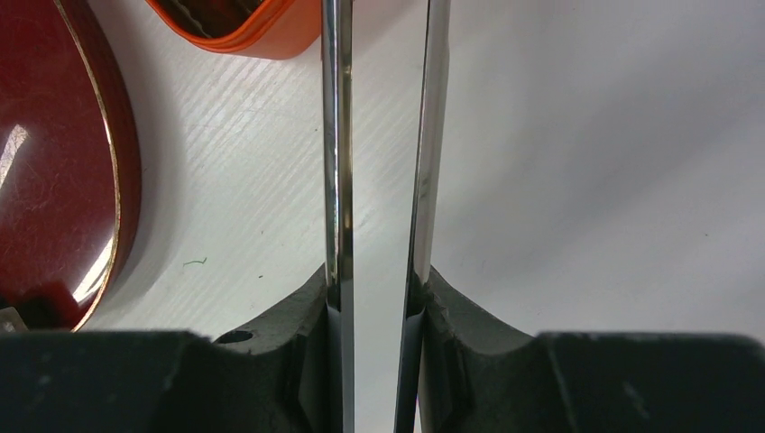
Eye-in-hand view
A person stands in front of the camera, facing it. Which of their hands, right or left, is nearer to the orange compartment box at (266, 29)?
Right.
If an object at the centre and the orange compartment box at (266, 29) were listed from right to left, would the orange compartment box at (266, 29) be listed after or before the centre object?
After.
